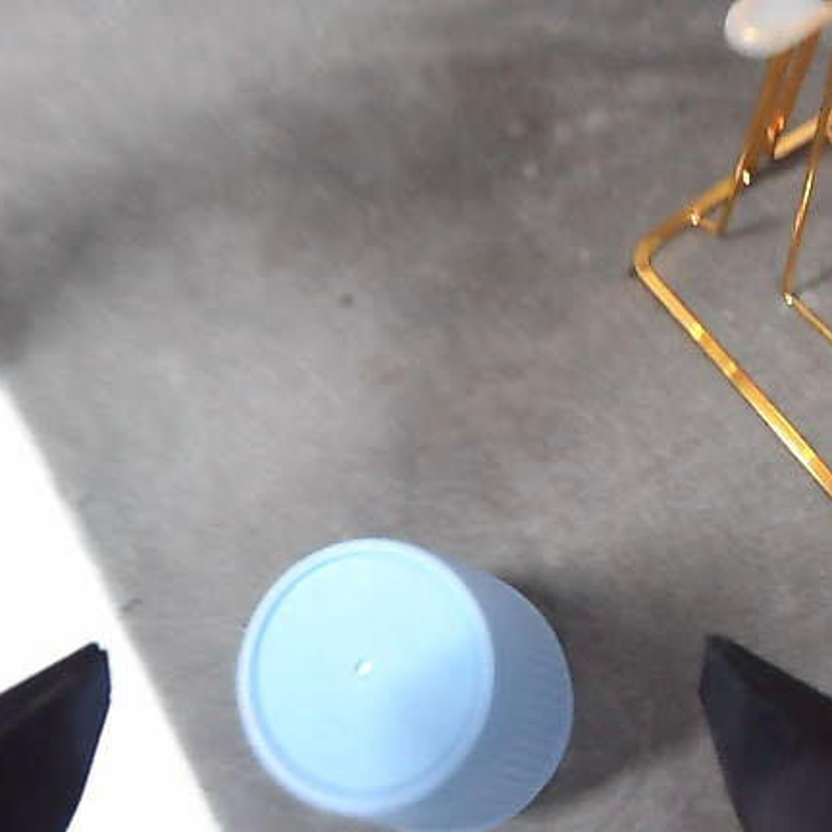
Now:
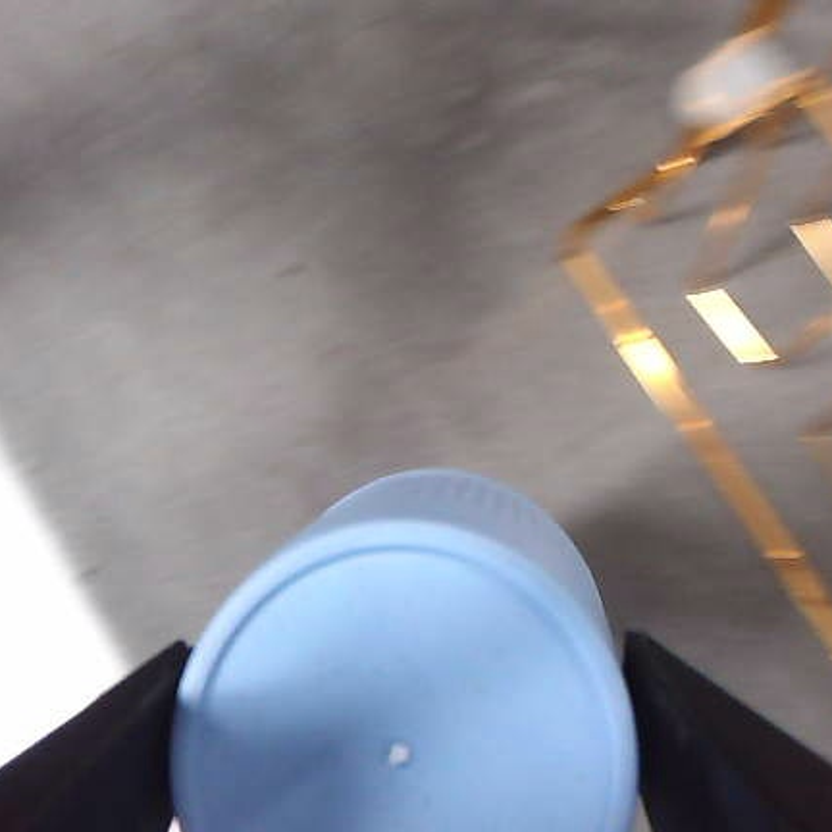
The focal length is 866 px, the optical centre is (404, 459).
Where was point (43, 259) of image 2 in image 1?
[106, 300]
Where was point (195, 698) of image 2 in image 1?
moved
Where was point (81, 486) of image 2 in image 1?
[128, 518]
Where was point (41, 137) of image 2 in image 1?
[112, 192]
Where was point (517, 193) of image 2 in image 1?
[577, 216]
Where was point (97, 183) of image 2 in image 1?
[162, 230]
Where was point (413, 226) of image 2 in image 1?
[470, 252]
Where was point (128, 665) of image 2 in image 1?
[164, 707]
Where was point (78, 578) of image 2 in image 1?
[120, 610]
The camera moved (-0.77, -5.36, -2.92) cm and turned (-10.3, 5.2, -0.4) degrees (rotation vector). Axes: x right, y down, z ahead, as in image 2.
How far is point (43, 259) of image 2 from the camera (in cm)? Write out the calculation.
In image 1: (106, 300)
Lens distortion: small
Without the rotation = (106, 300) rotated by (10.3, -5.2, 0.4) degrees = (-2, 119)
Shift in y = 119 - 259 = -140 px
Pixels from centre = 119 - 459 = -340 px
Depth = (focal length * move down - pixels from centre * move ahead) / shift = (866 * (-5.36) - (-340) * (-2.92)) / (-140) = (-4641.76 - 992.8) / (-140) = -5634.56 / (-140) = 40.2 cm
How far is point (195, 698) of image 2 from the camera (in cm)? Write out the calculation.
In image 1: it moved, so can't triangulate
Depth ≈ 10.9 cm
